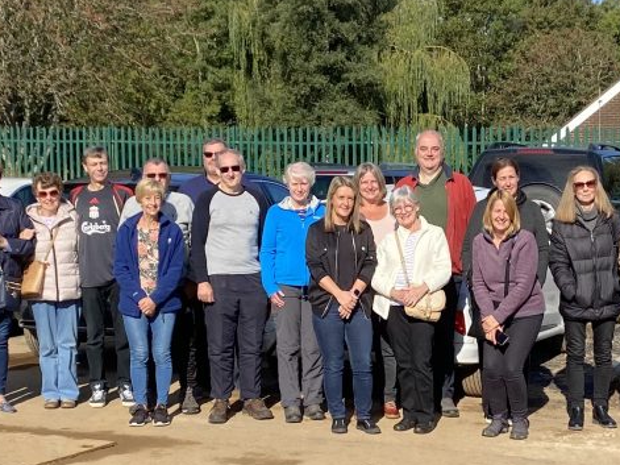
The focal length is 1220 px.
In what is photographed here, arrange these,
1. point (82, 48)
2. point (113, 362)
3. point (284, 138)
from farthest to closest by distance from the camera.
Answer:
point (82, 48) > point (284, 138) > point (113, 362)

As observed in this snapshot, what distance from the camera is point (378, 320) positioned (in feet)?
28.5

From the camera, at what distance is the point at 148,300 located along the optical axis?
8489mm

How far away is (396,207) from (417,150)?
652 mm

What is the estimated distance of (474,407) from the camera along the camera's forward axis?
9.24 metres

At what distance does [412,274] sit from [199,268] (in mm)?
1527

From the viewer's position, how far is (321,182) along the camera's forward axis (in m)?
11.6

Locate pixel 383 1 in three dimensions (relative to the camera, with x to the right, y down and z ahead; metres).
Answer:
(2.76, -8.64, 45.71)

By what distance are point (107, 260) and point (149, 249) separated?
2.06ft

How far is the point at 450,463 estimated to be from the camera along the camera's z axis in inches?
292

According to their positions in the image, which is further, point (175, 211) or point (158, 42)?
point (158, 42)

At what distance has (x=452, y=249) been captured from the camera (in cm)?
876

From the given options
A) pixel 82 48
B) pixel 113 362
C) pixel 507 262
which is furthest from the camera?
pixel 82 48

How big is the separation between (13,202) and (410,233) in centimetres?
297

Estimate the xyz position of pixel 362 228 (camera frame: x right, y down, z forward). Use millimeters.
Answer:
(360, -28, 8373)

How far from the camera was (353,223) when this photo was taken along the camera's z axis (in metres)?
8.33

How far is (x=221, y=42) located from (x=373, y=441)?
149 ft

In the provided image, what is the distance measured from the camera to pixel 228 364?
872 cm

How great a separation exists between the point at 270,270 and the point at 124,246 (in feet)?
3.41

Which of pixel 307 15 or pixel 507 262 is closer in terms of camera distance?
pixel 507 262

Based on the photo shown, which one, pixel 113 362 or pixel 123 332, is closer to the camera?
pixel 123 332

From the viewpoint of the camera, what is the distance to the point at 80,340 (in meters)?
10.3

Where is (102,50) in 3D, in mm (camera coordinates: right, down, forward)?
(-5079, -4436, 29600)
